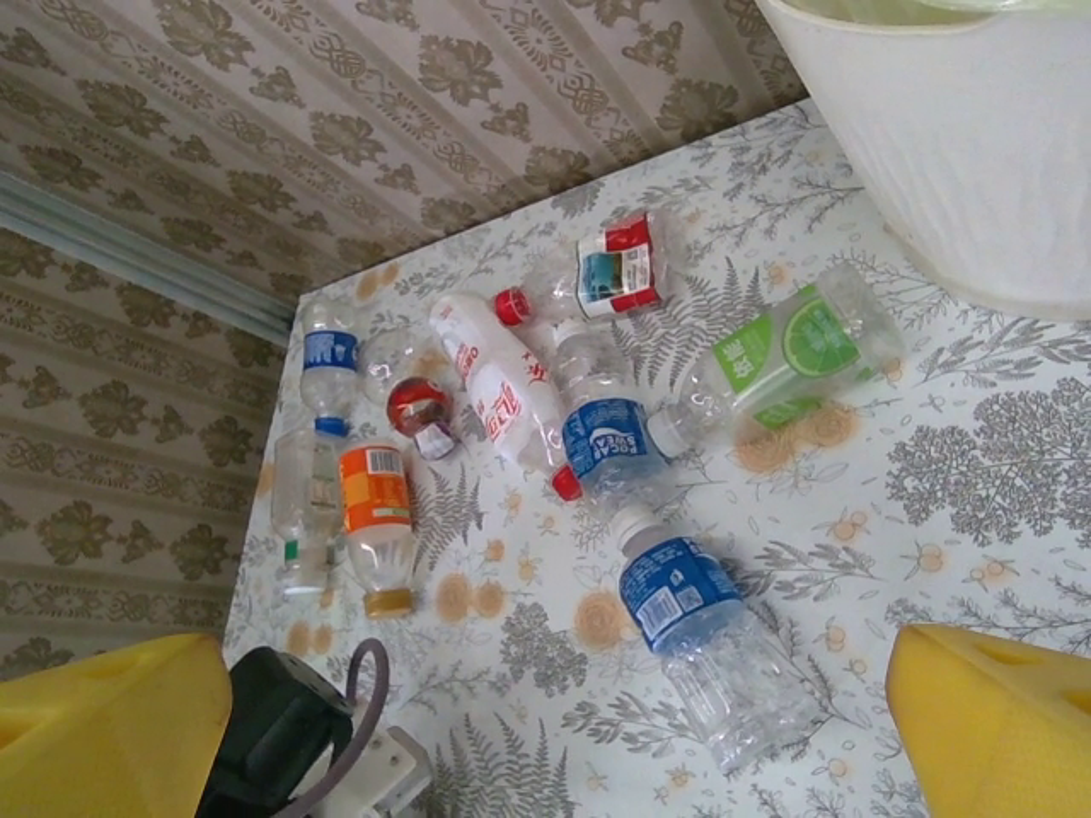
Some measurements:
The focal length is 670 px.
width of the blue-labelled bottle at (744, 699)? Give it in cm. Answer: 5.8 centimeters
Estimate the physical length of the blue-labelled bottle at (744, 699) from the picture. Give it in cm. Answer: 16.3 centimeters
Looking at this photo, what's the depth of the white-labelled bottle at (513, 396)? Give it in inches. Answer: 21.1 inches
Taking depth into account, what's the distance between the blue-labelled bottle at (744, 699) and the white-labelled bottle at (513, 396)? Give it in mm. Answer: 272 millimeters
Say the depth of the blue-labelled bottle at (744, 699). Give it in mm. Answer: 401 millimeters
